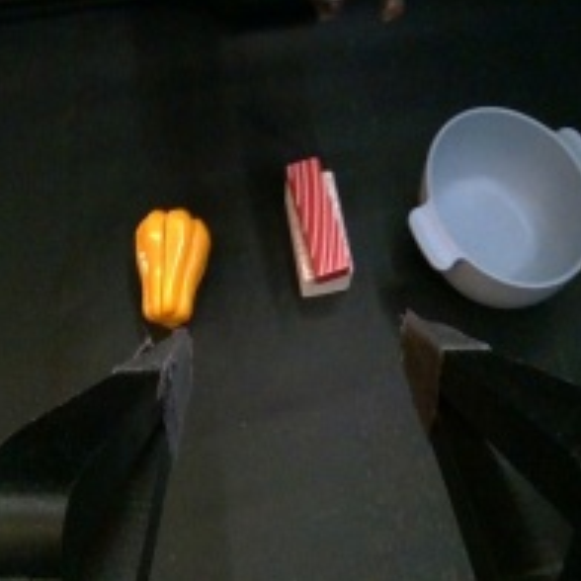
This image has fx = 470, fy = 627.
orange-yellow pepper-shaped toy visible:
yes
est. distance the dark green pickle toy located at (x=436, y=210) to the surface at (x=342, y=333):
not in the image
